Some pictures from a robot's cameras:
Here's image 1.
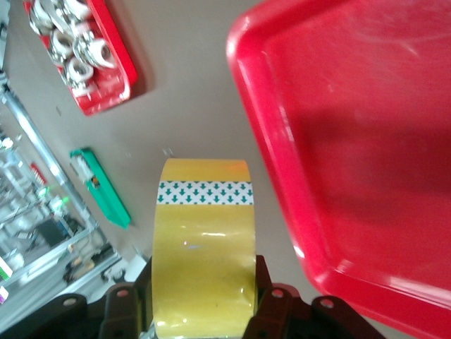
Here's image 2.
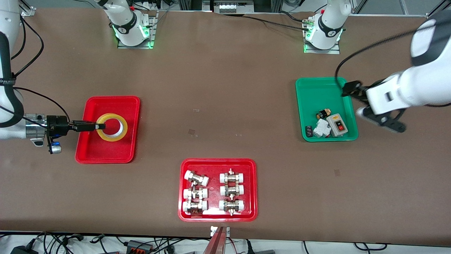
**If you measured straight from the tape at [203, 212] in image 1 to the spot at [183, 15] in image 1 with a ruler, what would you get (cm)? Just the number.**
27.2

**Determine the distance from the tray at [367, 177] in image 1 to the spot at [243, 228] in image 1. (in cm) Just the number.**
17.3

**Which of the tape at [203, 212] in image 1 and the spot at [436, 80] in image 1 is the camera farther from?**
spot at [436, 80] in image 1

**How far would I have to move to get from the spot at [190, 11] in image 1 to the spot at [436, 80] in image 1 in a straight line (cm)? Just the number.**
25.1

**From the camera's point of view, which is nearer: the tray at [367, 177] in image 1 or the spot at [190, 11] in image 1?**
tray at [367, 177] in image 1

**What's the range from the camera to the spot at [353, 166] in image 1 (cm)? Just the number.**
25.7

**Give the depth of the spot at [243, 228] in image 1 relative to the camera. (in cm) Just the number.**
13.3

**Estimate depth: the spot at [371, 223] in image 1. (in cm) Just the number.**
27.5

